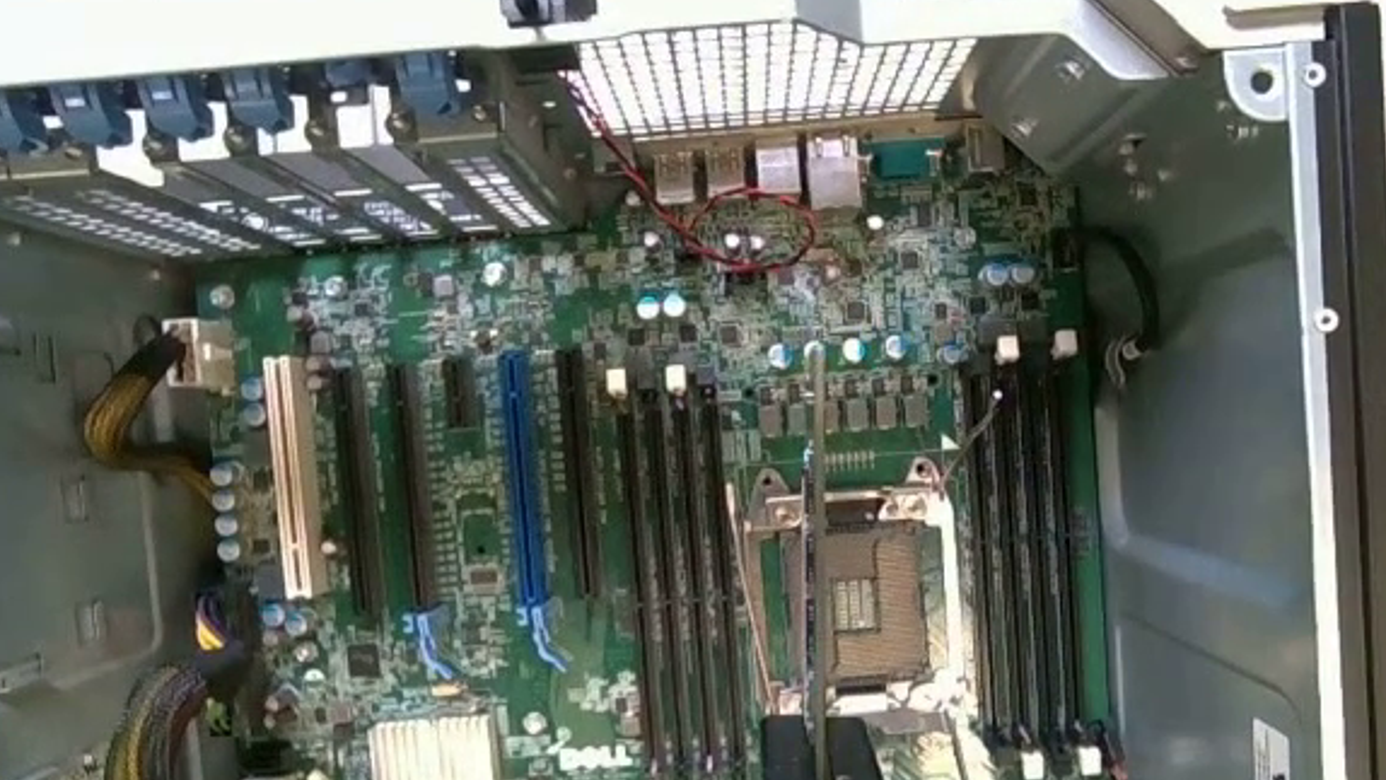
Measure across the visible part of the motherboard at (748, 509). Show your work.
Actual size ≈ 32.0 cm
Edge pixels: (220, 554), (1095, 480)
Size in pixels = sqrt((1095 - 220)^2 + (554 - 480)^2) = 878 px
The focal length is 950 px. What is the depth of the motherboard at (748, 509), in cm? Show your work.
Distance = focal length * actual size / size in pixels = 950 * 32.0 / 878 = 34.6 cm
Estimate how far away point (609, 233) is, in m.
0.347
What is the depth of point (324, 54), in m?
0.194
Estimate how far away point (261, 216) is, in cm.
29.4
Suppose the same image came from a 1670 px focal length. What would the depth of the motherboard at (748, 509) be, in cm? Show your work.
Distance = focal length * actual size / size in pixels = 1670 * 32.0 / 878 = 60.9 cm
